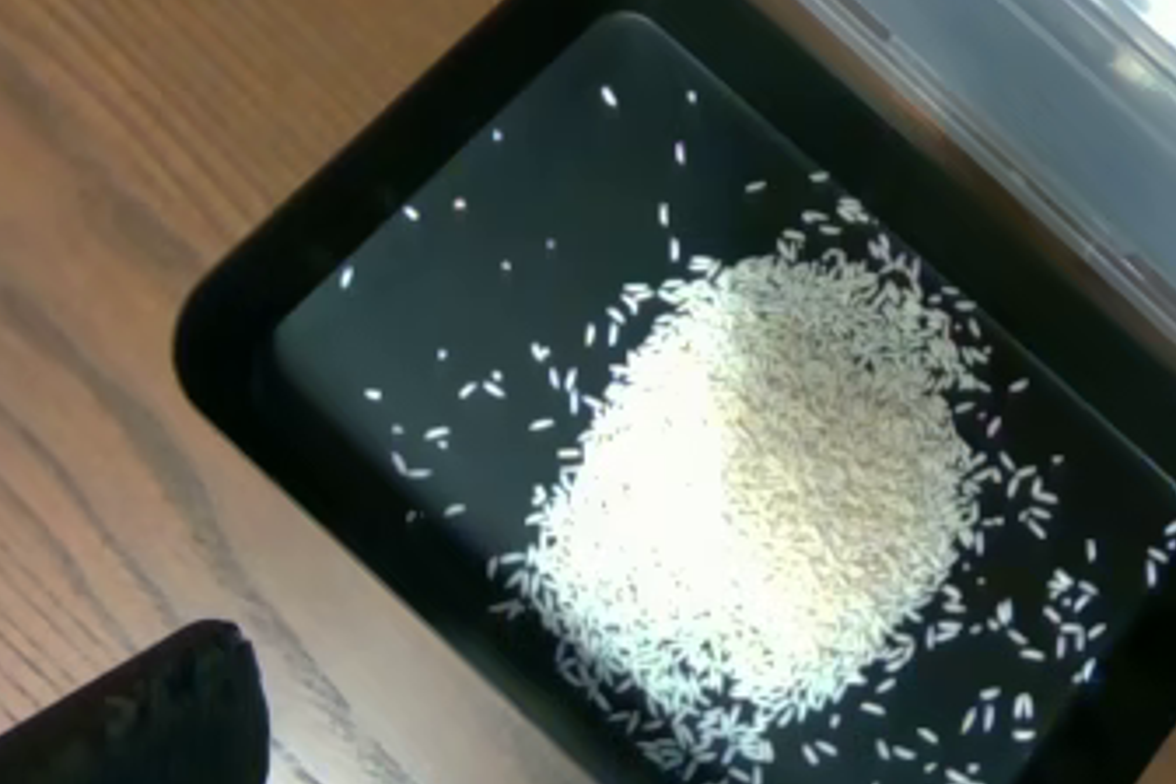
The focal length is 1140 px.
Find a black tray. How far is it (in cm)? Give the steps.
Position in the image: (537, 131)
Opposite edges: (521, 707), (973, 205)
Span in the image = √((973 - 521)² + (707 - 205)²) = 676 px
Real span ≈ 20.0 cm
Depth = focal length × real span / span in the image = 1140 × 20.0 / 676 = 33.7 cm
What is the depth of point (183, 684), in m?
0.088
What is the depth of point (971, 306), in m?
0.361
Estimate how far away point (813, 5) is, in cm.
37.7
